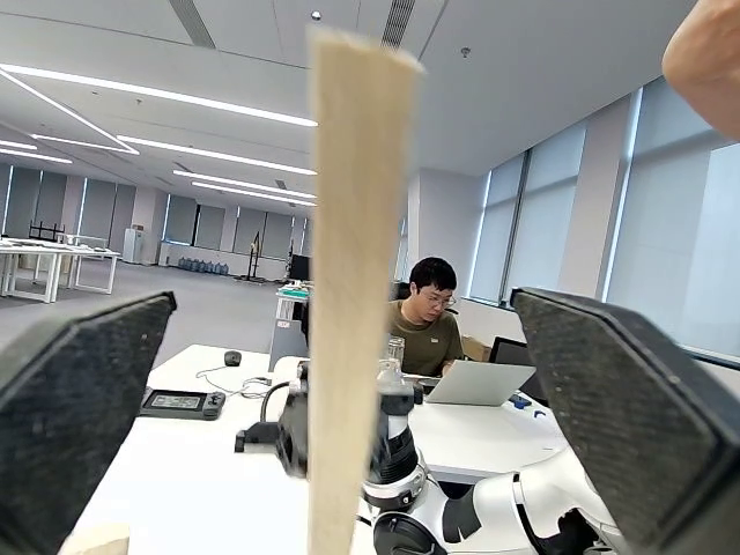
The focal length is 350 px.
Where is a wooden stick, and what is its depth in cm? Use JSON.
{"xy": [363, 81], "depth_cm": 7.0}
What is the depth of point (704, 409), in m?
0.059
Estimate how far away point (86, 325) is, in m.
0.069
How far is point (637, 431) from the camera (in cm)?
6.7
